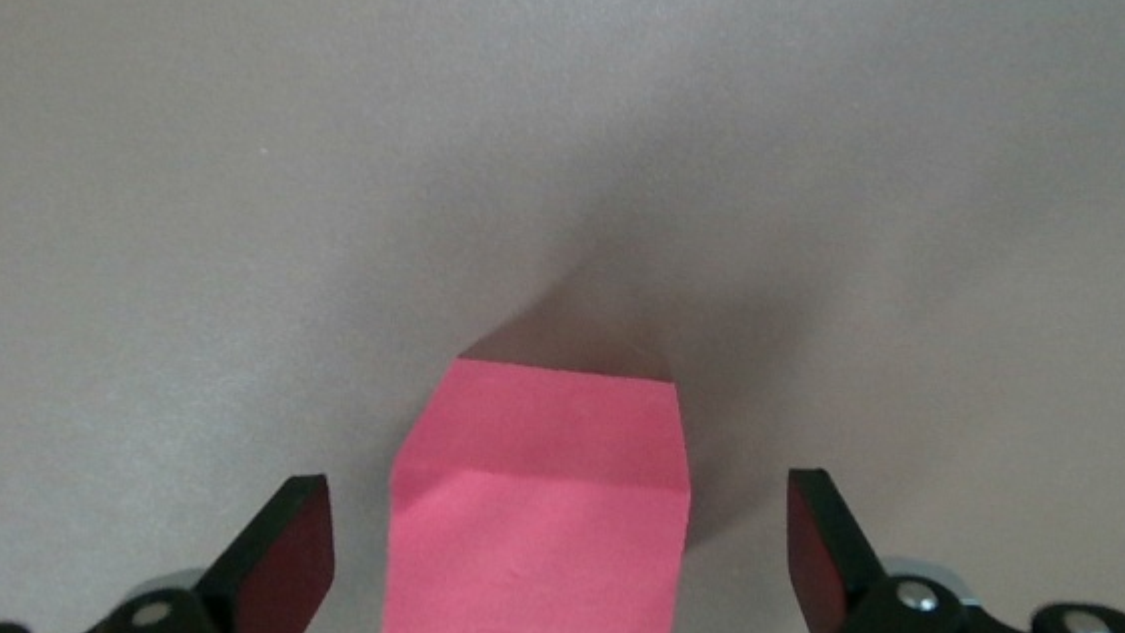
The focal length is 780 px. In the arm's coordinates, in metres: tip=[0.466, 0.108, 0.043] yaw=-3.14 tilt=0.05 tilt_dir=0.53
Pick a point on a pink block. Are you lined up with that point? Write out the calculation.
Pink block: pixel (541, 489)
Where the gripper would land: (560, 485)
Gap right in the picture ≈ -0.003 m
Gap up in the picture ≈ 0.004 m
Picture right, in the arm's axes = (cos(yaw), sin(yaw)) = (cos(-3.14), sin(-3.14)) = (-1.000, -0.002)
Picture up, in the arm's axes = (-sin(yaw), cos(yaw)) = (0.002, -1.000)
Move = gap right · picture right + gap up · picture up = -0.003 · (-1.000, -0.002) + 0.004 · (0.002, -1.000) = (0.003, -0.004) m
Target = tip + move = (0.466, 0.108) + (0.003, -0.004) = (0.469, 0.104) m
Distance to move = √(0.003² + (-0.004)²) = 0.005 m
Lined up (within 0.02 m)? 0.005 < 0.02, so yes
